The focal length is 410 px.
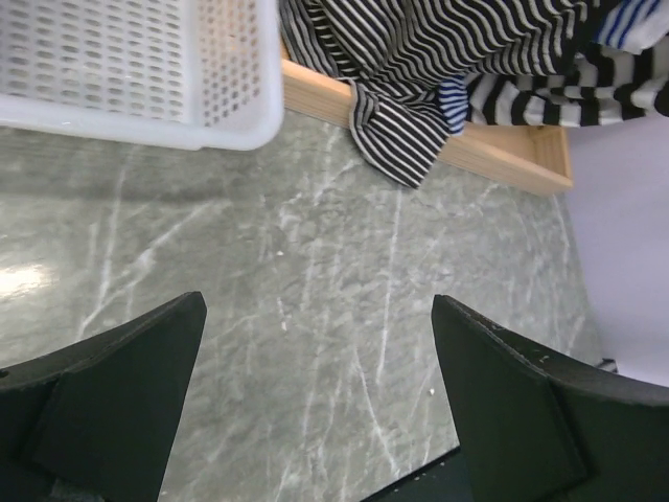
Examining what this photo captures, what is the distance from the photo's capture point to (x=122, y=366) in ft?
0.304

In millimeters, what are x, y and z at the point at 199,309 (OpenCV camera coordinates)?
(-48, 20, 148)

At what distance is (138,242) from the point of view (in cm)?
33.0

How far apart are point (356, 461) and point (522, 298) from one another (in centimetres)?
35.6

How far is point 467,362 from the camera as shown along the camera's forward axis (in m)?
0.109

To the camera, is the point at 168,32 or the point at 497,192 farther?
the point at 497,192

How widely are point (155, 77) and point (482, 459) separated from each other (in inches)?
14.84

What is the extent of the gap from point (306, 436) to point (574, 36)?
41.6 cm

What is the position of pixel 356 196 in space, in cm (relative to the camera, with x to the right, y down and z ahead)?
(2.7, -6.5, 46.4)

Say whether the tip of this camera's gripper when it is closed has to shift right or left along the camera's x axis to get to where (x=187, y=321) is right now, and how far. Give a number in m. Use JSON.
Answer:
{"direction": "left", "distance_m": 0.041}

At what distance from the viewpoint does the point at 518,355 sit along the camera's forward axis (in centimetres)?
8.8

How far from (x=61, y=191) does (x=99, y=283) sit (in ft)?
0.246

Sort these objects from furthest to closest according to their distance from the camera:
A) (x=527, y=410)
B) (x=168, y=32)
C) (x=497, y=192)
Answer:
(x=497, y=192), (x=168, y=32), (x=527, y=410)

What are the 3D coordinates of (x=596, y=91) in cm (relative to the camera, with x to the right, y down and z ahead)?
(27.9, -17.2, 42.9)

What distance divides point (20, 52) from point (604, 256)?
0.833 m

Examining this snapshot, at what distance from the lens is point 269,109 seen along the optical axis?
29.6 centimetres

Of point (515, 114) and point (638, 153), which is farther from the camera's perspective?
point (638, 153)

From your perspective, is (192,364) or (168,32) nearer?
(192,364)

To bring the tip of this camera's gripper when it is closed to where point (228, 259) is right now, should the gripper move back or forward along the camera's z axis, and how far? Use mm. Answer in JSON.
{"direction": "forward", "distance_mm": 219}

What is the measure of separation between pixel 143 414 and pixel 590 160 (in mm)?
828

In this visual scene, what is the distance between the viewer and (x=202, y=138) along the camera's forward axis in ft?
0.863

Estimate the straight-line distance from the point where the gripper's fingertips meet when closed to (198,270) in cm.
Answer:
23.1

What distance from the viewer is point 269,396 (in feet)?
1.210

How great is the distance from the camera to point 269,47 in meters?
0.304

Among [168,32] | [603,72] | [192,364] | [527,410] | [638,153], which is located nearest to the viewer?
[527,410]

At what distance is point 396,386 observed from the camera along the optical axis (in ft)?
1.478

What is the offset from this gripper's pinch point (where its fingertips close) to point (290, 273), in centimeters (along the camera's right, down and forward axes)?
(-3.6, 0.2, 25.2)
